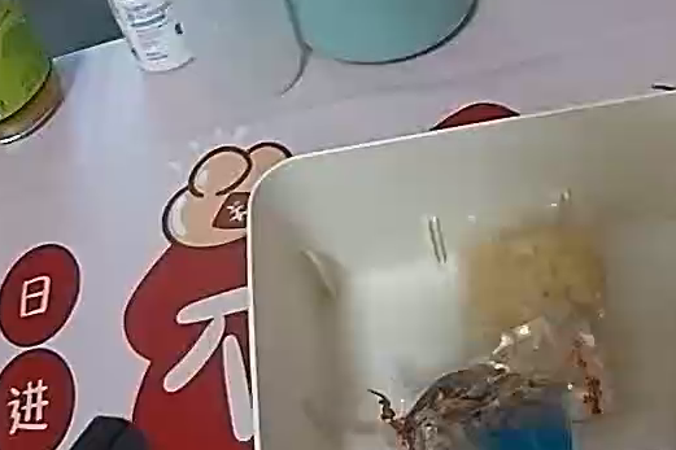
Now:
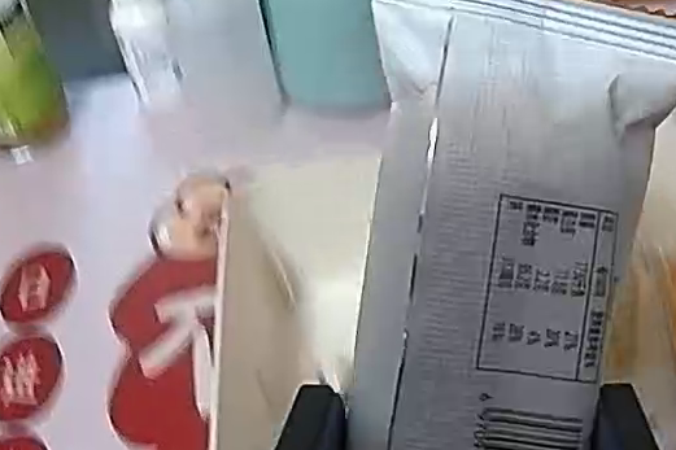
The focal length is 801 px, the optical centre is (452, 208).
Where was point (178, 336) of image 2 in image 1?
[204, 344]
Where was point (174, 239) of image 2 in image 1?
[190, 229]
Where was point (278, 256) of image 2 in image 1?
[312, 242]
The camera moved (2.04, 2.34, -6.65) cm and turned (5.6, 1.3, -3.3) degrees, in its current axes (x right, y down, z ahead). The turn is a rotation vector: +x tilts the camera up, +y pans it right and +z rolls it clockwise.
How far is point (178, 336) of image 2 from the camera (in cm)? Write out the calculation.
In image 1: (204, 344)
Lens distortion: too large to triangulate
Depth by eye ≈ 42.3 cm
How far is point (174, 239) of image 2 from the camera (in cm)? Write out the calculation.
In image 1: (190, 229)
Lens distortion: too large to triangulate
Depth by eye ≈ 47.2 cm
